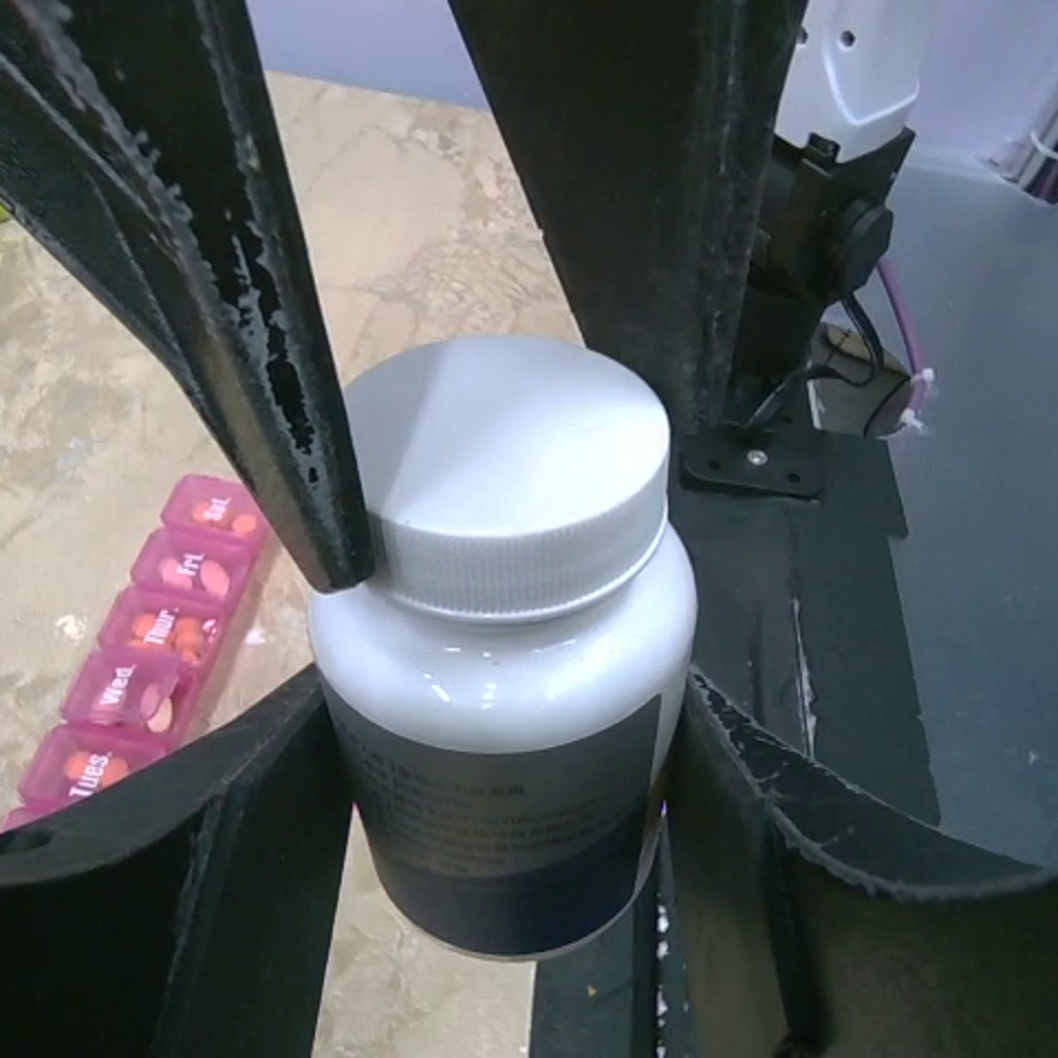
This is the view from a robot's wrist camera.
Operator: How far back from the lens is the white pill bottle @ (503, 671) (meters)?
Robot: Close to 0.092 m.
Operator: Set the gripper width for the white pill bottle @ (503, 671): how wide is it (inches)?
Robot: About 1.8 in across.
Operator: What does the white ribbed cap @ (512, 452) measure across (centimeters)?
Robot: The white ribbed cap @ (512, 452): about 3.1 cm.
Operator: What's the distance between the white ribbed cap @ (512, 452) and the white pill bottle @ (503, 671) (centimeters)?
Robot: Estimated: 2.3 cm.
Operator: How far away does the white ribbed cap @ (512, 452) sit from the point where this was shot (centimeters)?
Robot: 8.8 cm from the camera.
